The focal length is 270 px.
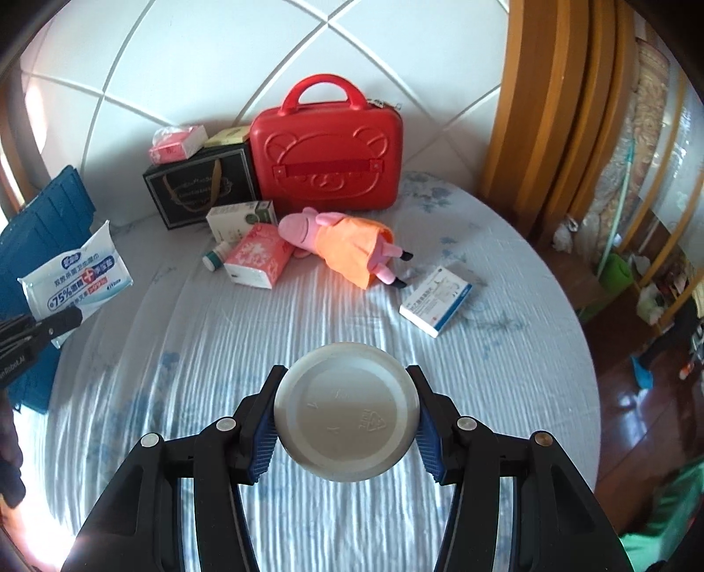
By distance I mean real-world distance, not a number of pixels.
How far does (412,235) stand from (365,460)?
50.5 cm

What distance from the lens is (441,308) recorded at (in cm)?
40.1

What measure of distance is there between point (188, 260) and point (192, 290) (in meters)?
0.10

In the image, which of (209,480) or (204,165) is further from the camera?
(204,165)

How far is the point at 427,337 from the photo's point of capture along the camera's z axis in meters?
0.39

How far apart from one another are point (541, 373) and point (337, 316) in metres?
0.35

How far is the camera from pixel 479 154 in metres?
0.67

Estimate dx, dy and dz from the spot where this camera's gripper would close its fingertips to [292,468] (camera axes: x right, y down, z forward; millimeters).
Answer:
(-68, 171, 155)

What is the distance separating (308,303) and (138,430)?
1.182 feet

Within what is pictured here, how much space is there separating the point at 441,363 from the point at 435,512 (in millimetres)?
210

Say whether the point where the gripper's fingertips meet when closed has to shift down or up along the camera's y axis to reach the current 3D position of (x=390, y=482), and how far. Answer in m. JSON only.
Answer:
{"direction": "down", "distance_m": 0.183}

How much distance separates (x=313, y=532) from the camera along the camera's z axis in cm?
23.3

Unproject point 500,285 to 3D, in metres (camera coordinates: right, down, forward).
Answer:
(0.287, -0.028, 0.446)

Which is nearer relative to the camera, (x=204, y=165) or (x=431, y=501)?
(x=431, y=501)

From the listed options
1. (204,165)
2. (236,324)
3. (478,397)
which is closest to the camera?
(478,397)

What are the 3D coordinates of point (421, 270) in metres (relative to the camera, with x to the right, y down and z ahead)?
(0.135, -0.055, 0.472)

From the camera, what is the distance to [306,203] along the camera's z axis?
532 millimetres

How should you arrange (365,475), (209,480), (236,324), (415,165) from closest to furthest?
(209,480) → (365,475) → (236,324) → (415,165)

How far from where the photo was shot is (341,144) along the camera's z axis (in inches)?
17.16

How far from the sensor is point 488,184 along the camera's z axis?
649mm

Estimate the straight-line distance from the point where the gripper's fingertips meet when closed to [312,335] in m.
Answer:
0.28

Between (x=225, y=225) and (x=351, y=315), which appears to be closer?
(x=351, y=315)

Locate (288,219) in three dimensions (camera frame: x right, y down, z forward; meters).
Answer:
(-0.096, -0.134, 0.427)

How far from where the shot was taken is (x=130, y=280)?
0.20m

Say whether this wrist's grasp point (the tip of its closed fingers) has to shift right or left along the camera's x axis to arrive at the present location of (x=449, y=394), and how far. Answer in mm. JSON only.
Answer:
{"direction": "right", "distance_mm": 140}

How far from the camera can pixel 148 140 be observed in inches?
18.87

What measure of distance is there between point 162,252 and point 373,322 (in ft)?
1.71
